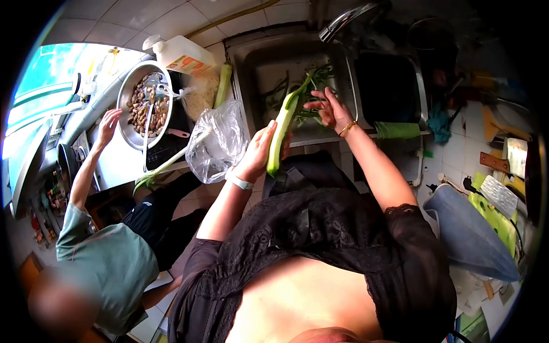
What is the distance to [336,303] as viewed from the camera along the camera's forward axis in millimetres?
163

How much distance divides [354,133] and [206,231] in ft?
1.381

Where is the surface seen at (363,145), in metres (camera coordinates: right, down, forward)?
(0.214, -0.084, 0.366)

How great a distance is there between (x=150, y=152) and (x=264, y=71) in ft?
1.980

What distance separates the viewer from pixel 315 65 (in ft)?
2.052

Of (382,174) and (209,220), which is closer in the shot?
(382,174)

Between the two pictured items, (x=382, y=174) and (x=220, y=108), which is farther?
(x=220, y=108)

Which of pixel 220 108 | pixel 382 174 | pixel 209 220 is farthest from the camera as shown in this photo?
pixel 220 108

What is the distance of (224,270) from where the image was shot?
0.768 feet

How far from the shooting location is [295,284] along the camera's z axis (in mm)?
200

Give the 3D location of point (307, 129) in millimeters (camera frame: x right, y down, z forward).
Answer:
(153, -230, 740)

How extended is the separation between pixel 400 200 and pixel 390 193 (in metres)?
0.029

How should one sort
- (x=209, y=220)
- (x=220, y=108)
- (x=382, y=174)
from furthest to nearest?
(x=220, y=108), (x=209, y=220), (x=382, y=174)

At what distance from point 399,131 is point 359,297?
57.8cm

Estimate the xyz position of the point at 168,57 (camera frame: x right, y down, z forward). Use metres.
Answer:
(-0.275, -0.326, 0.313)

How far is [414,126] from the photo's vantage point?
1.625 ft

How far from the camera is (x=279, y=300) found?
0.187 m

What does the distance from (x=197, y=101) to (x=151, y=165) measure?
1.201 ft

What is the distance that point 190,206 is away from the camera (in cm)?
113.7

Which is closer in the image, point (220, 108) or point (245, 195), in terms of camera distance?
point (245, 195)

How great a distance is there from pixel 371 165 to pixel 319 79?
0.486 m

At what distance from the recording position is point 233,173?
37.0 centimetres

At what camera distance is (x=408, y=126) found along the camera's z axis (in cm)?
50.1
